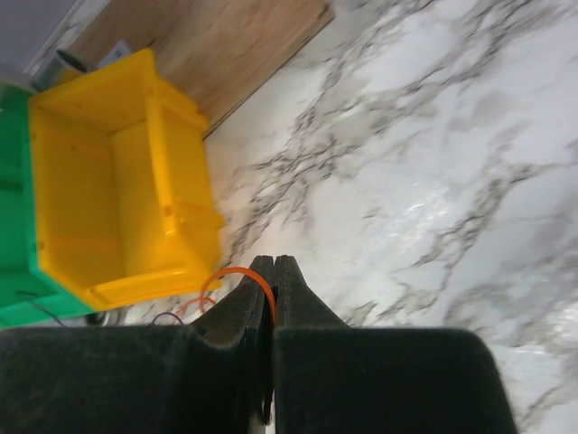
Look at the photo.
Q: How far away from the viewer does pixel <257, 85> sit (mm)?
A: Along the camera's viewing axis, pixel <257, 85> is 324mm out.
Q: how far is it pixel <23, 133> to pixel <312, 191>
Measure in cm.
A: Pixel <23, 133> and pixel <312, 191> sit about 24.0cm from each other.
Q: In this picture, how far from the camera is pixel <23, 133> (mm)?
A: In camera coordinates, pixel <23, 133> has a depth of 285mm.
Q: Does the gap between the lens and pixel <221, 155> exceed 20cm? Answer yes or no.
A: yes
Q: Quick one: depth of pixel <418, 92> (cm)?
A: The range from the camera to pixel <418, 92> is 27.5cm.
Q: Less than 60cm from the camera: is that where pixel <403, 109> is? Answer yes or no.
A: yes
